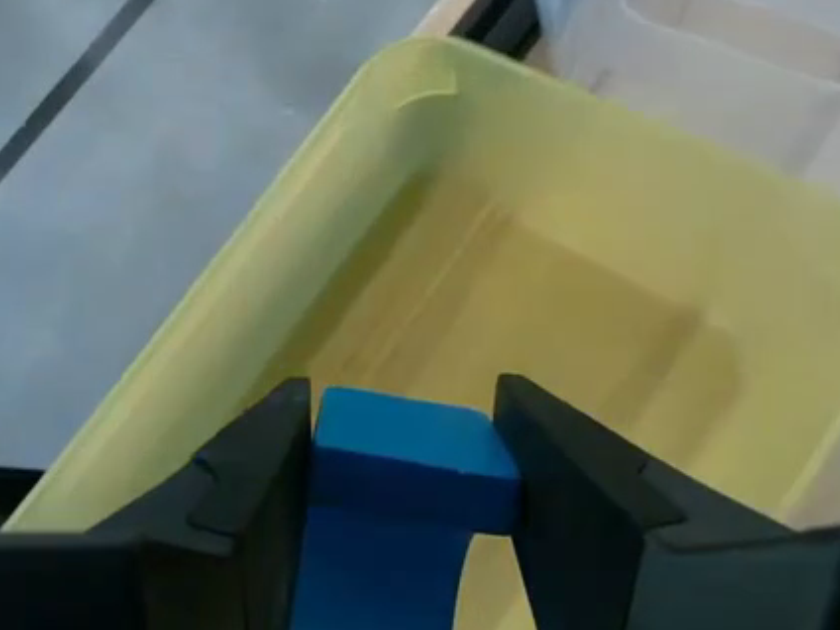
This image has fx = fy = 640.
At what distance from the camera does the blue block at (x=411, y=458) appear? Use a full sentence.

The blue block at (x=411, y=458) is at a depth of 3.4 inches.

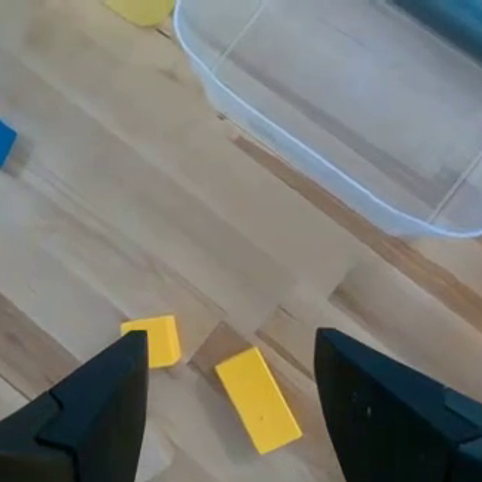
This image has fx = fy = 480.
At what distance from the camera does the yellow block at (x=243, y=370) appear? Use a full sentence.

The yellow block at (x=243, y=370) is at a depth of 11.7 inches.

